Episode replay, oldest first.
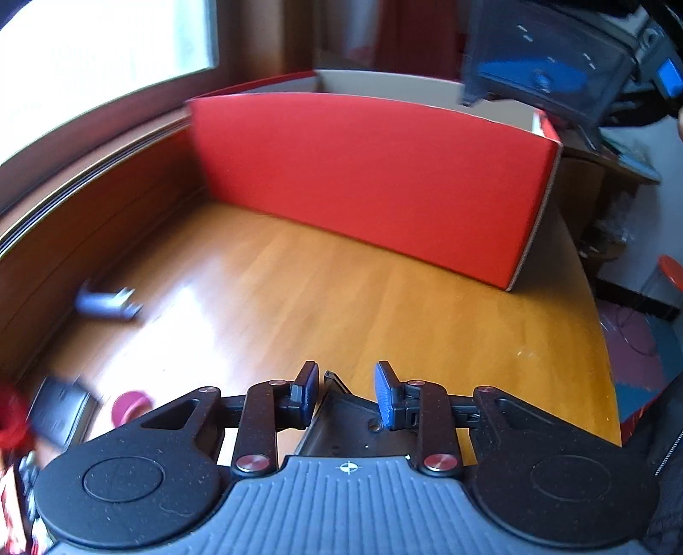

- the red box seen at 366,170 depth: 22.8 cm.
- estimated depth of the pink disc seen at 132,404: 13.8 cm.
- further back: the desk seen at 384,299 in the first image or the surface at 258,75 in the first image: The surface at 258,75 in the first image.
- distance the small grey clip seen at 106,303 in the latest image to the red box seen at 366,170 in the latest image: 22.4 cm.
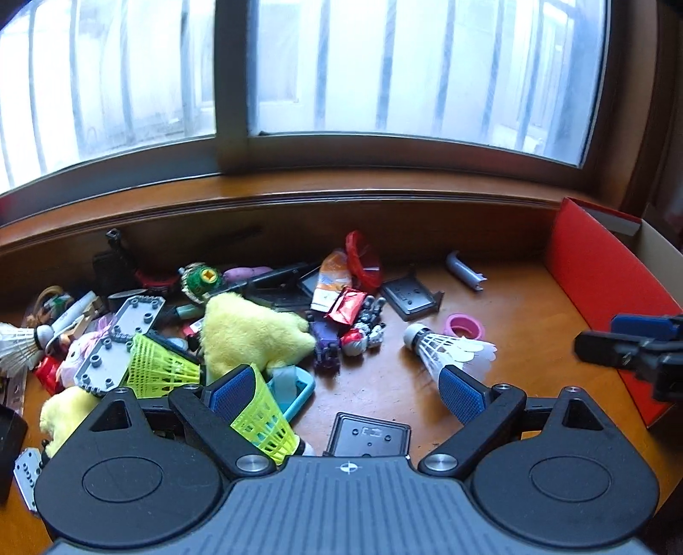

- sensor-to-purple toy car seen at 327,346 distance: 27.3 cm.
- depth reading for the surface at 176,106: 41.8 cm.
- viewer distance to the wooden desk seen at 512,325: 33.6 cm.
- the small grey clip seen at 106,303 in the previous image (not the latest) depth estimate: 19.2 cm.
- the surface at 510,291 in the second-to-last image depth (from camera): 22.1 cm.
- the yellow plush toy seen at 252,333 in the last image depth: 24.4 cm.
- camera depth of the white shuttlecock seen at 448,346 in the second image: 25.0 cm.
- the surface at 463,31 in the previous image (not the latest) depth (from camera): 77.1 cm.
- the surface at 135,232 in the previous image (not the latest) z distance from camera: 26.0 cm.
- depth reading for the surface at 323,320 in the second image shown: 30.0 cm.
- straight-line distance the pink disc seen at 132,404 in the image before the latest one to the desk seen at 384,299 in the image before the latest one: 17.3 cm.
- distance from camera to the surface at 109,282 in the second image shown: 31.0 cm.
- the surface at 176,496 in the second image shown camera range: 4.2 cm.
